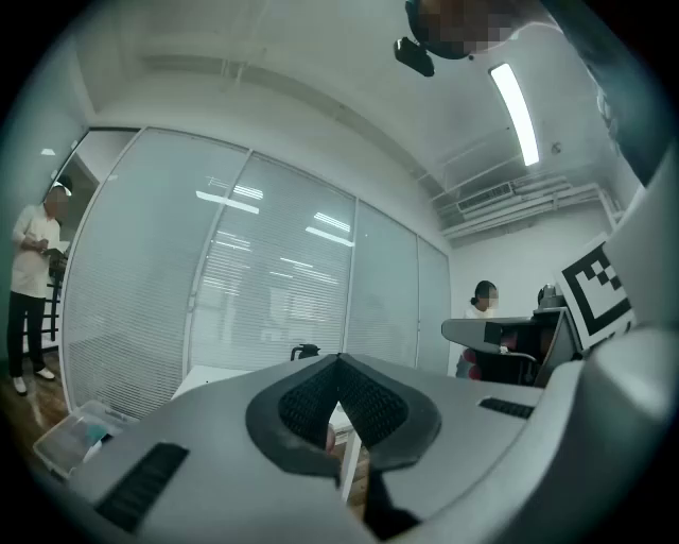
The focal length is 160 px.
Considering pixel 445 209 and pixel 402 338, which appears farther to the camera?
pixel 445 209

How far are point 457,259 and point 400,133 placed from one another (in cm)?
226.5

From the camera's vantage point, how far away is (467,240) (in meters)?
2.462

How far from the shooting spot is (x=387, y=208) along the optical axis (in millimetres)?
1862

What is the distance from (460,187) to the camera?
231.2 cm

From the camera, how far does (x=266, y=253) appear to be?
1.056 metres

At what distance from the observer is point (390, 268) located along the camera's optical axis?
5.522 ft

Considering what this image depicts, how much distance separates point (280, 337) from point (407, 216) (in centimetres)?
211.7

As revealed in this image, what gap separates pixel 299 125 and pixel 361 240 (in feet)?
4.914

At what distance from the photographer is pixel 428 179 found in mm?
2400

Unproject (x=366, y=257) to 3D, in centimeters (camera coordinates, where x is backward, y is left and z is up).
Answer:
(-152.1, -25.1, 14.1)

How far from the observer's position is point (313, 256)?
4.062 feet

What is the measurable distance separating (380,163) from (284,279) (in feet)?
6.944

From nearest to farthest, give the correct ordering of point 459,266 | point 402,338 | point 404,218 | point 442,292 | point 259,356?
point 259,356 < point 402,338 < point 404,218 < point 442,292 < point 459,266

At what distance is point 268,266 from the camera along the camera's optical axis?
105.0cm

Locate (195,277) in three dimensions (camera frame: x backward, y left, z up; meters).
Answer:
(-0.780, 0.881, -0.034)

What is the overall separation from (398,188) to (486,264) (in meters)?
1.911

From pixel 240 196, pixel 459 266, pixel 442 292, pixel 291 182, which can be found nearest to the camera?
pixel 240 196

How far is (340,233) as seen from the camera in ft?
4.643

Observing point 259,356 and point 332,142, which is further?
point 332,142

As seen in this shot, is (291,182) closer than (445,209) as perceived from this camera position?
Yes

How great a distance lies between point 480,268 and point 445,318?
1059 millimetres

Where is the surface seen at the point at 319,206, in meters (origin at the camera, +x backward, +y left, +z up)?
(-1.356, 0.183, 0.584)
